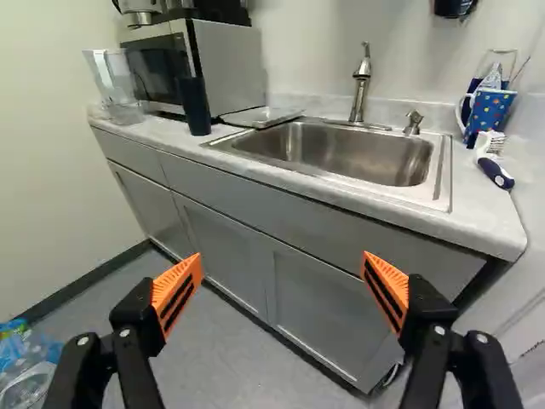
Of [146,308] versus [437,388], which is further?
[146,308]

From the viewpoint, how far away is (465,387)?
9.5 centimetres

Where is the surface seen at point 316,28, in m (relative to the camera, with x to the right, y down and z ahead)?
(0.136, -0.715, 0.769)

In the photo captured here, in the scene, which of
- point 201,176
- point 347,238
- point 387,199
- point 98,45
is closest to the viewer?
point 387,199

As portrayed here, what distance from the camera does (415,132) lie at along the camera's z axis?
2.151 feet

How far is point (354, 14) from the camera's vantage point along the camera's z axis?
0.688 meters

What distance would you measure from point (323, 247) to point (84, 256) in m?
1.340

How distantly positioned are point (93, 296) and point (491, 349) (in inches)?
60.45

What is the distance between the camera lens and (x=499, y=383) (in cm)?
7.7

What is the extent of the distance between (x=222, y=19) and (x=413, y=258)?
37.70 inches

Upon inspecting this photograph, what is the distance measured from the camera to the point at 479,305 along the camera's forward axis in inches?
12.39

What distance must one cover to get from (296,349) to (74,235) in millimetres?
1239

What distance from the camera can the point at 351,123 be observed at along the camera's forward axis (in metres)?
0.743

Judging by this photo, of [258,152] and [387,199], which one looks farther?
[258,152]

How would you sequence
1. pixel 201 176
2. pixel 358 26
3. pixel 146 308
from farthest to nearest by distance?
pixel 358 26 > pixel 201 176 > pixel 146 308

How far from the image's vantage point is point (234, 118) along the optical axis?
825 millimetres

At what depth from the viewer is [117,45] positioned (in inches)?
35.49

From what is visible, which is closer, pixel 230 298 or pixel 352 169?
pixel 352 169

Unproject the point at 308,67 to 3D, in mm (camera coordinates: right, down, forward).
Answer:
(117, -618, 853)

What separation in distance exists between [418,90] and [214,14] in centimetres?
75.5

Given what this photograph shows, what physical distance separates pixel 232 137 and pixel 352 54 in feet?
1.841

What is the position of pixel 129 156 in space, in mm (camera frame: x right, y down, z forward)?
(-628, -234, 827)

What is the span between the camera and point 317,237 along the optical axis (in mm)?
456
